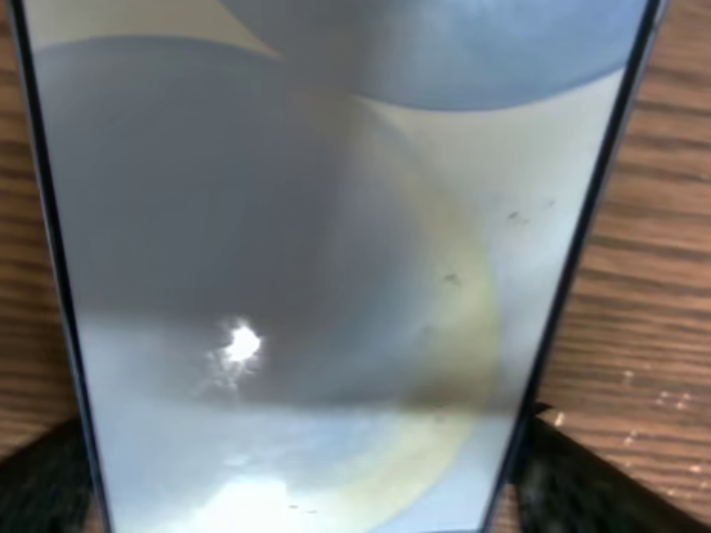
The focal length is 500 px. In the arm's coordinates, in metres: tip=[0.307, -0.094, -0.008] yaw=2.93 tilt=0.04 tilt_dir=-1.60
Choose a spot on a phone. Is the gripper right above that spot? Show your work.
Phone: pixel (324, 154)
Where the gripper would land: (282, 446)
Gap right in the image ≈ 0.005 m
Gap up in the image ≈ 0.056 m
Image right, in the arm's axes = (cos(yaw), sin(yaw)) = (cos(2.93), sin(2.93)) = (-0.978, 0.210)
Image up, in the arm's axes = (-sin(yaw), cos(yaw)) = (-0.210, -0.978)
Move = gap right × image right + gap up × image up = 0.005 × (-0.978, 0.210) + 0.056 × (-0.210, -0.978) = (-0.017, -0.054) m
New position = tip + move = (0.307, -0.094) + (-0.017, -0.054) = (0.290, -0.148) m
Distance to move = √((-0.017)² + (-0.054)²) = 0.057 m
Lined up (within 0.02 m)? 0.057 ≥ 0.02, so no
